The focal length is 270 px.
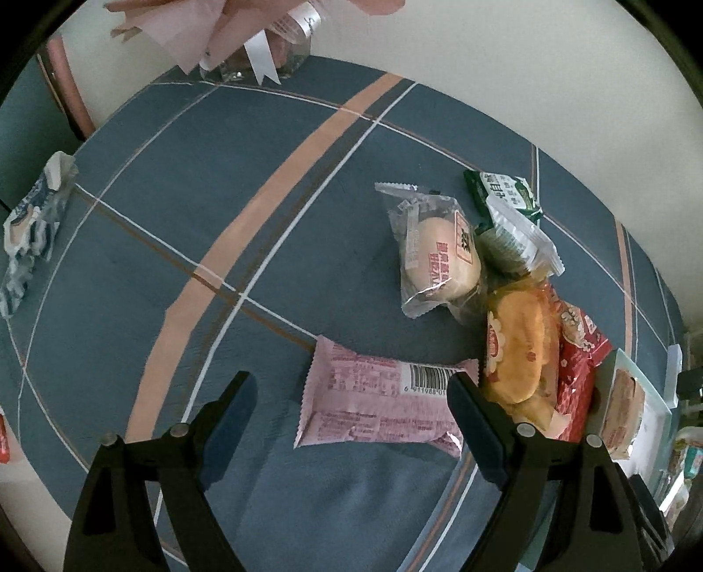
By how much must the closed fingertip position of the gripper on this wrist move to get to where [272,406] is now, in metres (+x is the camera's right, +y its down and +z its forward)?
(-0.047, 0.029, 0.022)

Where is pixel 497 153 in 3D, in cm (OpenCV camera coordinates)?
(17.6, -17.7, 25.3)

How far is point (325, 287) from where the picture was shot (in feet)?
0.587

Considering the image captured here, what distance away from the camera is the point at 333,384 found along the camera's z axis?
0.432ft

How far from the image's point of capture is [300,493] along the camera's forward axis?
0.137m

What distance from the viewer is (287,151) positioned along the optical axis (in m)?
0.214

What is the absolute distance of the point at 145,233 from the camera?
0.176 meters

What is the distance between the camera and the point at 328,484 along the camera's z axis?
0.462ft

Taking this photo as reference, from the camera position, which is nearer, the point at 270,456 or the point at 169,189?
the point at 270,456

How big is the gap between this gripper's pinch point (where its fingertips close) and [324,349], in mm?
25

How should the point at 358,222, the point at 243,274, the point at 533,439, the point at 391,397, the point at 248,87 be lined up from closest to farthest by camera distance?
the point at 533,439
the point at 391,397
the point at 243,274
the point at 358,222
the point at 248,87

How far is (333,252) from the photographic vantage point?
187 millimetres

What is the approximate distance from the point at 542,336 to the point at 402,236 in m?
0.110

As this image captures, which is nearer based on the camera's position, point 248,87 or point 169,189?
point 169,189

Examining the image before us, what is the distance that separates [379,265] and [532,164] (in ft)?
0.908

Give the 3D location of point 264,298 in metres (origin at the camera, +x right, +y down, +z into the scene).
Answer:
(-0.056, -0.003, 0.172)

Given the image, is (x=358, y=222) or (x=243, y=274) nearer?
(x=243, y=274)

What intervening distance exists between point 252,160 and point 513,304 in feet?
0.771

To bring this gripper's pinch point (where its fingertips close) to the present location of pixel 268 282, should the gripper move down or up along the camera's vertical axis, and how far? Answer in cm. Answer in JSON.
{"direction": "up", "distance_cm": 4.8}

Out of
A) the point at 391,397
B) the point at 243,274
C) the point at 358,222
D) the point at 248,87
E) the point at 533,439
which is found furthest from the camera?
the point at 248,87

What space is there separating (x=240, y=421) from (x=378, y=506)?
0.120 metres

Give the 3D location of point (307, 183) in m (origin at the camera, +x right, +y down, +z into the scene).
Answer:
(-0.035, -0.097, 0.204)

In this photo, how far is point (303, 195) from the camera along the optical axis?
200 millimetres

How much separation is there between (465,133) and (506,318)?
24.2cm

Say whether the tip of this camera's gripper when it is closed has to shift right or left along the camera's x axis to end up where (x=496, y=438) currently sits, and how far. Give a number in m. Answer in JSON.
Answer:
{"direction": "right", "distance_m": 0.045}

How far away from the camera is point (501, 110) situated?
0.268 meters
